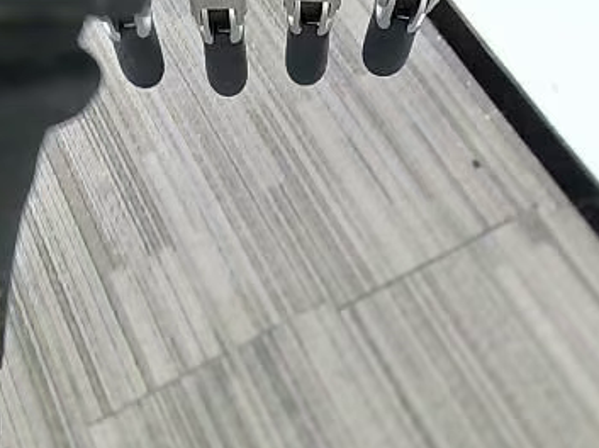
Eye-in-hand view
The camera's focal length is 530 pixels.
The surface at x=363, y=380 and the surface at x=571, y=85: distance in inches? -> Somewhere around 17.4 in.
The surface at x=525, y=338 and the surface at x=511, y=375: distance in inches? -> Somewhere around 1.9 in.
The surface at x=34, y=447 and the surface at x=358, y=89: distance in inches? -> Somewhere around 24.5 in.
